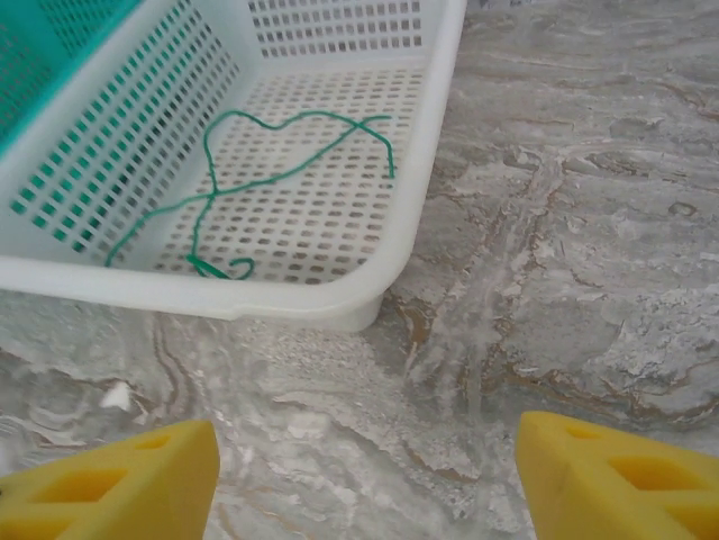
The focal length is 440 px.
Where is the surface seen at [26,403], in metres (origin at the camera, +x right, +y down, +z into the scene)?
(-0.226, 0.090, 0.293)

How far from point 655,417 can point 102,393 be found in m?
0.320

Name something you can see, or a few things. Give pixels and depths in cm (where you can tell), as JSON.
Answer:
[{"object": "single dark green cable", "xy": [294, 119]}, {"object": "white plastic mesh basket", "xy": [433, 147]}, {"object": "marble-patterned table", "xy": [584, 225], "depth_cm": 27.5}]

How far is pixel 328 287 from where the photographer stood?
164 mm

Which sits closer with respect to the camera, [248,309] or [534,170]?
[248,309]

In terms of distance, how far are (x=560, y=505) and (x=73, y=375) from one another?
1.059 feet

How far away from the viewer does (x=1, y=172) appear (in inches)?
10.28

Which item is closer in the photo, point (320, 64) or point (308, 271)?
point (308, 271)

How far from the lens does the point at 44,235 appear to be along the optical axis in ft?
0.903

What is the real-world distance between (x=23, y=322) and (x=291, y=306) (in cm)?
29.3

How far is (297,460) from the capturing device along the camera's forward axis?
0.235m

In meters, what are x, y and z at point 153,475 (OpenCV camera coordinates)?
(-0.033, 0.032, 0.068)

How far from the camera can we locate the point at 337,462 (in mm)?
230

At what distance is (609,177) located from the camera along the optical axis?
29.1 centimetres

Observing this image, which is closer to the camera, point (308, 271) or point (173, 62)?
point (308, 271)

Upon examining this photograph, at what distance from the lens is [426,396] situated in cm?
23.9

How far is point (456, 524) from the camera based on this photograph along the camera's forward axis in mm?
203

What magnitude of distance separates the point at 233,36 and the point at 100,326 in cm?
29.6
